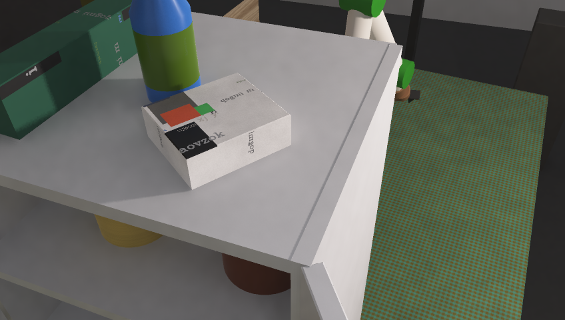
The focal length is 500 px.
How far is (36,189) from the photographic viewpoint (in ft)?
1.140

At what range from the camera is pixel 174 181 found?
1.131ft

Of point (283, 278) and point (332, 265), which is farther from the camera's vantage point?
point (283, 278)

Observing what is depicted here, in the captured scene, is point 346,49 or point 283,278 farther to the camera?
point 346,49

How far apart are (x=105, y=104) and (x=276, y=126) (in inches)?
6.37

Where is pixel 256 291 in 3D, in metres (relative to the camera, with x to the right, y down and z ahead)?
(-0.023, 0.116, 0.439)

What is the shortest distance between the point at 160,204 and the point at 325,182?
11.2 cm

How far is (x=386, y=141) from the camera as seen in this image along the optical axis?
55.6 centimetres

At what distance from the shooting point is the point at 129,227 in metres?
0.468

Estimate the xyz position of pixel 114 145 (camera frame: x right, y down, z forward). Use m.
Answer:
(-0.127, -0.011, 0.377)

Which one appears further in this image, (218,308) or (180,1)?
(218,308)

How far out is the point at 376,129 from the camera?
43.6 cm

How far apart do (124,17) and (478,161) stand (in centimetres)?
103.2

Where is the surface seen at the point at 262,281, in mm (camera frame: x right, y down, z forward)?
(-17, 105, 430)

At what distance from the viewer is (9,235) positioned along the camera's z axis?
19.69 inches

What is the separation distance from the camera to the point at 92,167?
1.174 feet

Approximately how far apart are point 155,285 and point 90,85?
188 mm

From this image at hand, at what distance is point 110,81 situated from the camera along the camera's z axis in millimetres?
448

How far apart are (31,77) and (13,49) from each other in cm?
3.9

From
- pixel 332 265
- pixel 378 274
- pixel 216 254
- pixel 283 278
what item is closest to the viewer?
pixel 332 265

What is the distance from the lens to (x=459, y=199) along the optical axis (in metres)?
1.153

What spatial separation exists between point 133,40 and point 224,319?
0.273 meters

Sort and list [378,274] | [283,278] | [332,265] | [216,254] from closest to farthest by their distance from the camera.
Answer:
1. [332,265]
2. [283,278]
3. [216,254]
4. [378,274]
